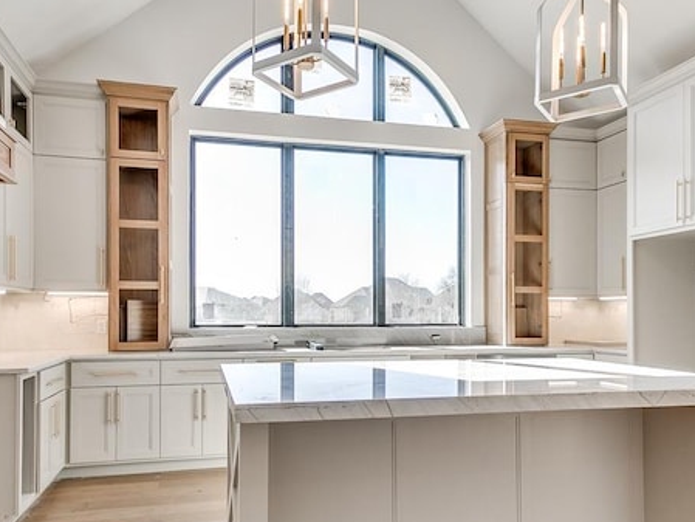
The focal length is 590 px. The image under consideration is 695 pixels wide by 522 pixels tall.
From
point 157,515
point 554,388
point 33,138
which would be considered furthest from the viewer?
point 33,138

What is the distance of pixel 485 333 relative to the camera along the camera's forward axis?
527 cm

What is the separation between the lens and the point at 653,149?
424 cm

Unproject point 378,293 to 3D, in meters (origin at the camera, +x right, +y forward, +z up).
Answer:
(0.28, 5.22, -0.30)

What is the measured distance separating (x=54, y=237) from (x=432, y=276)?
310 centimetres

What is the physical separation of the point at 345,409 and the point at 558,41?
1553 millimetres

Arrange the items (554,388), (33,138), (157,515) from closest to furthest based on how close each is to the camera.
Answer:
(554,388), (157,515), (33,138)

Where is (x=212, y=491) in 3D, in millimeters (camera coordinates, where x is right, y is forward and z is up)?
(-854, 3648, -1466)

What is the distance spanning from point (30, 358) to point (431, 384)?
276 cm

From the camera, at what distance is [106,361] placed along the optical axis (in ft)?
13.0

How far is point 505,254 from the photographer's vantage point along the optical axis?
506cm

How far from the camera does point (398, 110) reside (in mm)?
5375

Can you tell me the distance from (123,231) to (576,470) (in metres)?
3.58

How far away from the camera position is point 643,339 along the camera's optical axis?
14.5ft

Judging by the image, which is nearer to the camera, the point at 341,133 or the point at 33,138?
the point at 33,138

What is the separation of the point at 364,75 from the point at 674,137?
2.58 meters

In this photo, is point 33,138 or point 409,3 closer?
point 33,138

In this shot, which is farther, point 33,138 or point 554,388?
point 33,138

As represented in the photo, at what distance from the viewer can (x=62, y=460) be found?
12.5 ft

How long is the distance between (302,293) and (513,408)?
130 inches

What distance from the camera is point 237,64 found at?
5051mm

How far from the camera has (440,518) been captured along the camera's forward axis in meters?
2.42

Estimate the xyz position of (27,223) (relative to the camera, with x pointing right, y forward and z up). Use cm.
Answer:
(-221, 410, 25)
